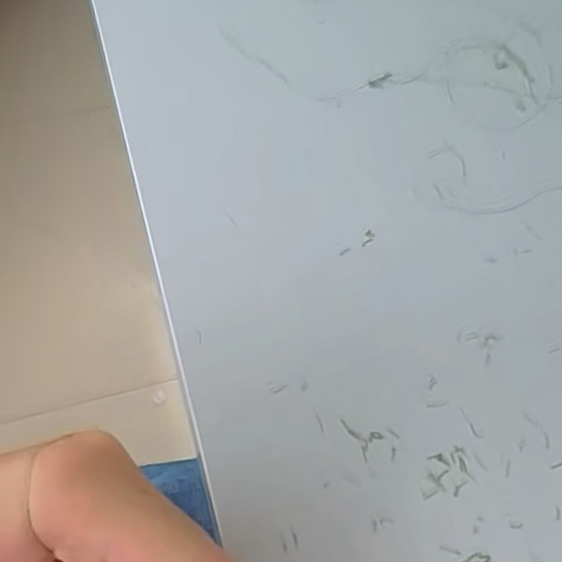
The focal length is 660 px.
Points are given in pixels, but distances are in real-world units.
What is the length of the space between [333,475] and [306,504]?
14 mm

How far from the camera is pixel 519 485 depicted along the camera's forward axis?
23.5cm

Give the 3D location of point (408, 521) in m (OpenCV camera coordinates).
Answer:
(0.041, 0.079, 0.225)

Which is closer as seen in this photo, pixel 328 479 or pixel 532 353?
pixel 328 479

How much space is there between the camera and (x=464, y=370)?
0.833ft

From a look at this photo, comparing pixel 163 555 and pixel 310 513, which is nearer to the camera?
pixel 163 555

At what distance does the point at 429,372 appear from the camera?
0.252 meters

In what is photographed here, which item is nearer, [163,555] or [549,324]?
[163,555]

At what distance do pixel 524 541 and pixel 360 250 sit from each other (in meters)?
0.117

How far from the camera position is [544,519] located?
23.1cm

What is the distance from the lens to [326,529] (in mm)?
220

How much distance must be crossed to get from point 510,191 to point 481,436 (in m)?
0.112

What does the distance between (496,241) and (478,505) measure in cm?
10.8

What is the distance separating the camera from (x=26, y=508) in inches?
5.50

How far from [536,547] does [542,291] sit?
0.098 m

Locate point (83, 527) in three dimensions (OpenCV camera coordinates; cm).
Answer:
(-4.2, 5.2, 13.9)

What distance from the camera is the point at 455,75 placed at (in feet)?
1.064

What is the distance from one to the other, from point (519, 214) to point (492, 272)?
33 millimetres

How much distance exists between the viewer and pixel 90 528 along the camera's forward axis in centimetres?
13.9

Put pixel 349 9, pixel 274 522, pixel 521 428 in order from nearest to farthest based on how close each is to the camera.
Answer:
pixel 274 522 → pixel 521 428 → pixel 349 9

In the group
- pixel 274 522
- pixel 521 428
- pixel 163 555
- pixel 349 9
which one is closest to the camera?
pixel 163 555

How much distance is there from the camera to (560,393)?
25.4 cm

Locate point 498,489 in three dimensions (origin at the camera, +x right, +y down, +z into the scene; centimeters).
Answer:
(7.2, 7.0, 23.3)
